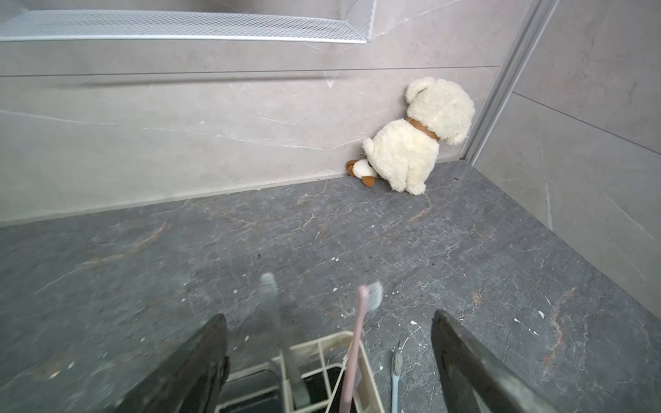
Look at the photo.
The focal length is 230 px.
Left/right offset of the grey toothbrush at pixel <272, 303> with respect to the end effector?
87 mm left
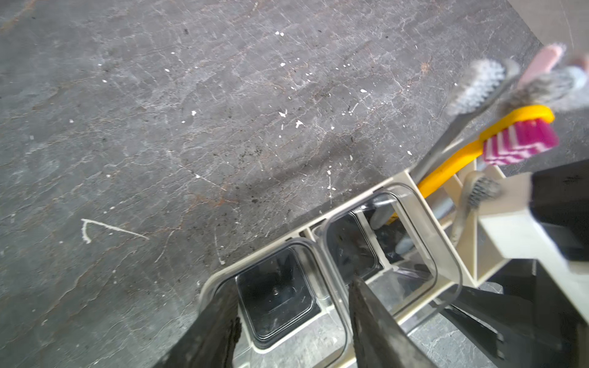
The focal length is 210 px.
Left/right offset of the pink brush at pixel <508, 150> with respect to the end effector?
97 mm right
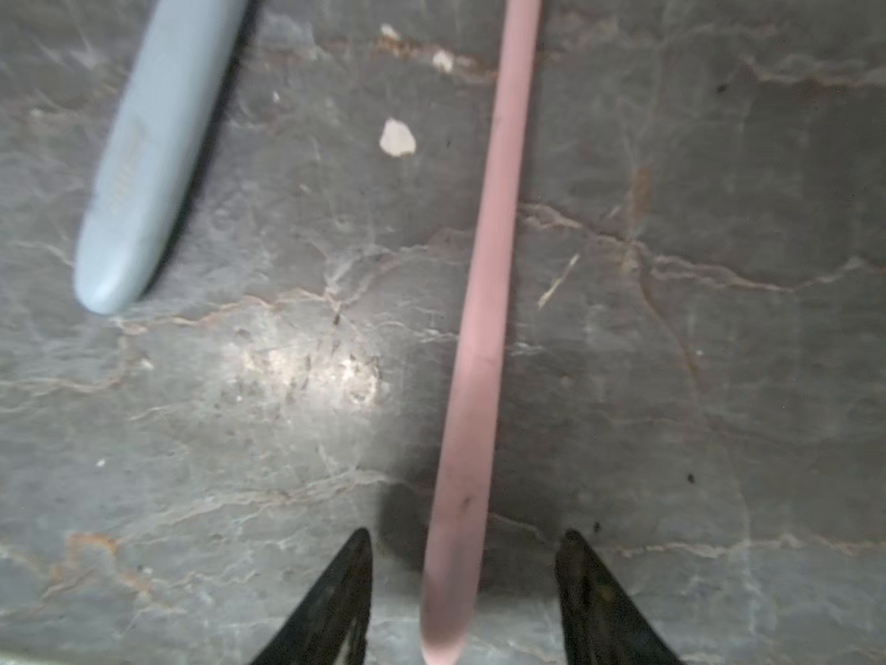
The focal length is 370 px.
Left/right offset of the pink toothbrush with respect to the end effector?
4 mm right
